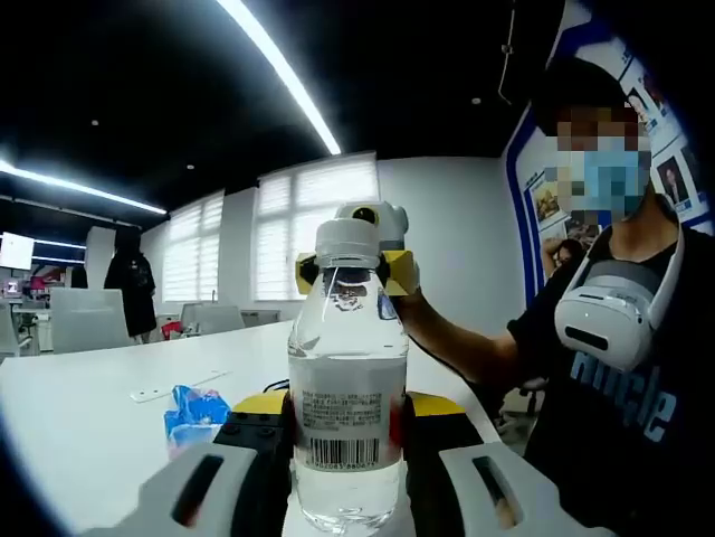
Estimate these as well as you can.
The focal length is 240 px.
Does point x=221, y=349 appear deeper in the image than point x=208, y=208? No.
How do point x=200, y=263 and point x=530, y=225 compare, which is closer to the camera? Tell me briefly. Looks like point x=530, y=225.
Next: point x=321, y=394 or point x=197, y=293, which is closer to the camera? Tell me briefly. Point x=321, y=394 is in front.
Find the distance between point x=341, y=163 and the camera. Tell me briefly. 8.6 ft from the camera.
